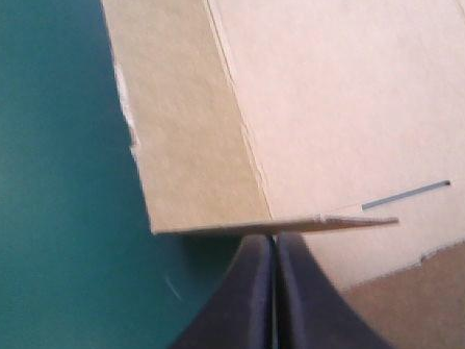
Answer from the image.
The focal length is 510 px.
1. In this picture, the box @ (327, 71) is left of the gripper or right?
right
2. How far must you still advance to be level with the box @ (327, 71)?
Approx. 25.4 cm.
